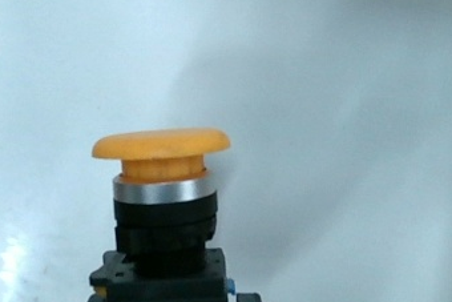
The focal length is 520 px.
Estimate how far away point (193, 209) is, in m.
0.149
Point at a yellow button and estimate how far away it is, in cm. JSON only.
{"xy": [156, 156], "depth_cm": 14.7}
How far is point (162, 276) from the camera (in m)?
0.147
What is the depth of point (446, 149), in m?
0.239
